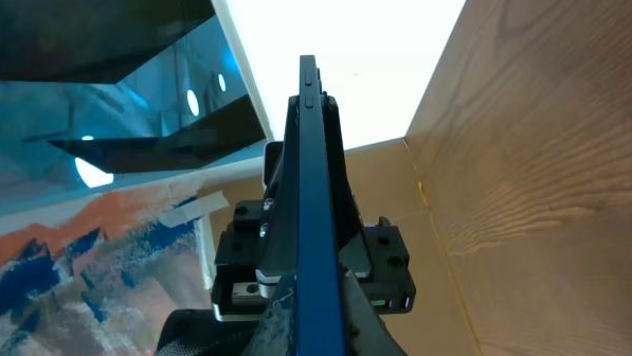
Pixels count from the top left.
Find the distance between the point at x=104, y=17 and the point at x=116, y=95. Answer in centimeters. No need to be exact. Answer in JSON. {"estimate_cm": 18}
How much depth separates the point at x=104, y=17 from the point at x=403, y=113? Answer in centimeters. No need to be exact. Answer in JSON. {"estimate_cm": 38}
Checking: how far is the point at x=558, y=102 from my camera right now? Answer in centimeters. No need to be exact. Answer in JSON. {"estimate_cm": 40}
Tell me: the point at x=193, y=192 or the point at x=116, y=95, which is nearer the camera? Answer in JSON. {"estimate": "point at x=116, y=95"}
